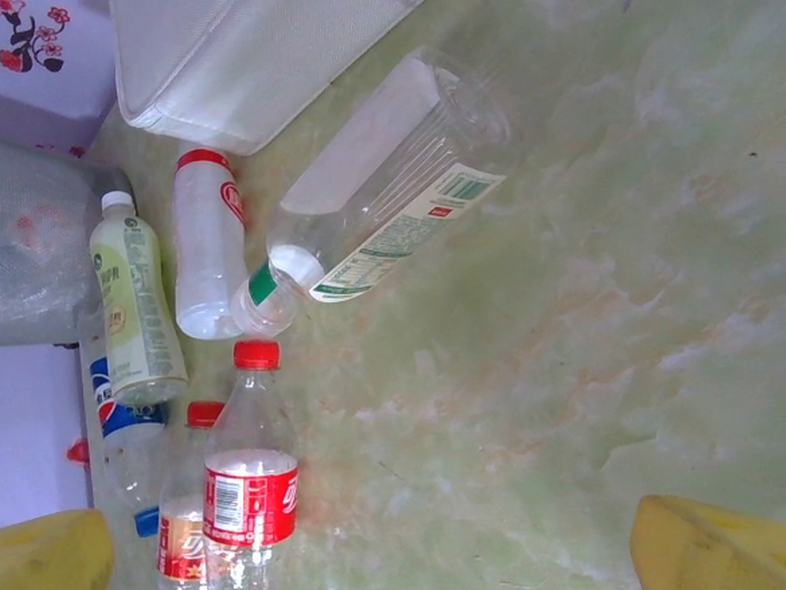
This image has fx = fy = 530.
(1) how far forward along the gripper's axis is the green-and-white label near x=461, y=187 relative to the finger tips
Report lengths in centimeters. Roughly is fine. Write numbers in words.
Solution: sixteen centimetres
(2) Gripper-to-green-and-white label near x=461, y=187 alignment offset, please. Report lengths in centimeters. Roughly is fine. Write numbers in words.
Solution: four centimetres right and three centimetres up
